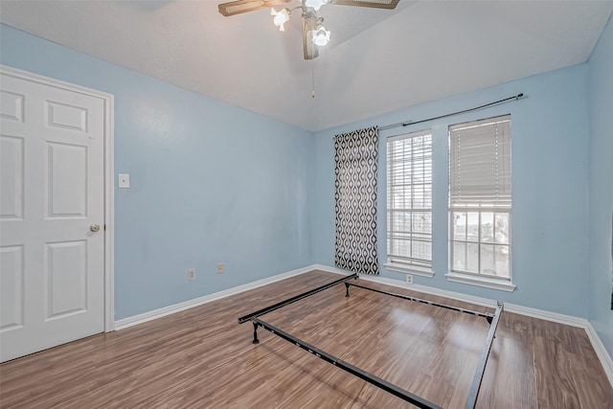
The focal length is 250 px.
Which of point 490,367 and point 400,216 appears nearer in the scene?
point 490,367

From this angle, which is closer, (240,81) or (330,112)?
(240,81)

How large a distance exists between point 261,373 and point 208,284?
66.3 inches

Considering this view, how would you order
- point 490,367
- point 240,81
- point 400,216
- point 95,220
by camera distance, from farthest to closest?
point 400,216 > point 240,81 > point 95,220 > point 490,367

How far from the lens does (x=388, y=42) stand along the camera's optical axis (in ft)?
8.93

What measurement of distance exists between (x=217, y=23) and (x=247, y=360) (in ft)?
10.0

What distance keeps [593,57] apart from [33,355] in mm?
5574

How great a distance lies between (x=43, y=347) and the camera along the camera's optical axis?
2100mm

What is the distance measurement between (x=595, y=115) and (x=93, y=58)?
4718 millimetres

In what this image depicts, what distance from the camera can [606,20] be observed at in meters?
2.02

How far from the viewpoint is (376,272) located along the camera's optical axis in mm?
3910

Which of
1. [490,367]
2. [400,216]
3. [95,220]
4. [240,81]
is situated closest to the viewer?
[490,367]

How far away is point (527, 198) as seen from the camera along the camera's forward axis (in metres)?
2.76

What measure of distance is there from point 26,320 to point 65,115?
5.84ft

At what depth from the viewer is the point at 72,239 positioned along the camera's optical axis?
89.4 inches

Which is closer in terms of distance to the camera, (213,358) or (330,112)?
(213,358)

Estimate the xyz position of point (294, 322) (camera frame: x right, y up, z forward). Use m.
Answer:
(-0.13, -1.25, 2.62)

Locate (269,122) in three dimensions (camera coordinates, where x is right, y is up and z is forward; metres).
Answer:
(-0.60, 1.34, 4.01)

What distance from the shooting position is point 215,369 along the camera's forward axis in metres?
1.88

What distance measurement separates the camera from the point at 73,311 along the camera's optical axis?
2256 mm

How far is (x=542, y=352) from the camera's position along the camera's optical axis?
2.05 metres

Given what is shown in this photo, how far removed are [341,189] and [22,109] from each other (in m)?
3.83

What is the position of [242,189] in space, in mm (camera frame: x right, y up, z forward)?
(-941, 227, 3641)
